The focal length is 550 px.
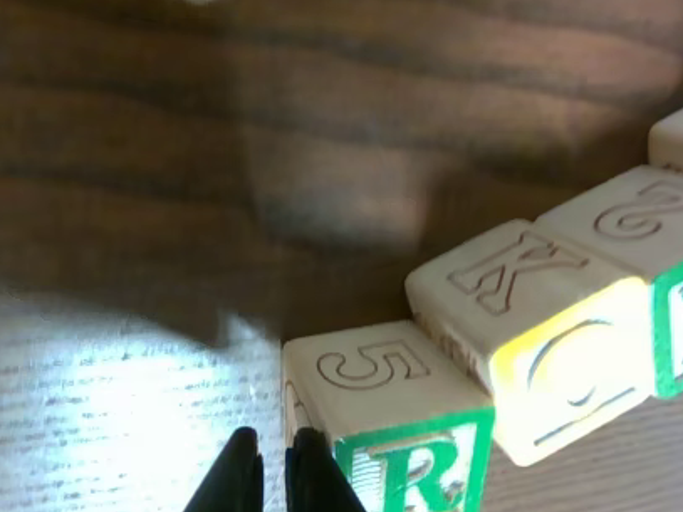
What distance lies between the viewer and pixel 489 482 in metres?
0.150

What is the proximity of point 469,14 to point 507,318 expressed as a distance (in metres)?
0.053

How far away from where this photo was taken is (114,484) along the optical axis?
10.8 cm

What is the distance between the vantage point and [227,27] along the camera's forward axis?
0.084 metres

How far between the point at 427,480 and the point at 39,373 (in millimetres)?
71

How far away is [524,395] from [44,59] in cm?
9.2

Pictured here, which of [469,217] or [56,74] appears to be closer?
[56,74]

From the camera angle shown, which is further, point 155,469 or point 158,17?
point 155,469

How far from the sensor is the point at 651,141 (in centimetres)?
12.4

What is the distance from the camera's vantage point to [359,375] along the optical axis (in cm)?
10.0

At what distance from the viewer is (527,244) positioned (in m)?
0.110

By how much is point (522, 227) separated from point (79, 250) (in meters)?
0.085

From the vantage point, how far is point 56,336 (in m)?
0.092

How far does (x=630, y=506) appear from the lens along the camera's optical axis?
178 millimetres

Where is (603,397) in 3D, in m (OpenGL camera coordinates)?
(0.045, -0.025, -0.101)

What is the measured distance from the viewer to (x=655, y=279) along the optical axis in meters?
0.097

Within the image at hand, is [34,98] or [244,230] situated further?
[244,230]

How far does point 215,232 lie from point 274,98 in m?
0.025

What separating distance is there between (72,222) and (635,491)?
17.8 centimetres

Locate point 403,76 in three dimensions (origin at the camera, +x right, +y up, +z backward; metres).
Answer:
(0.010, 0.032, -0.098)

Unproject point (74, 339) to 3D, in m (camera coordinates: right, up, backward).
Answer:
(-0.049, -0.015, -0.093)
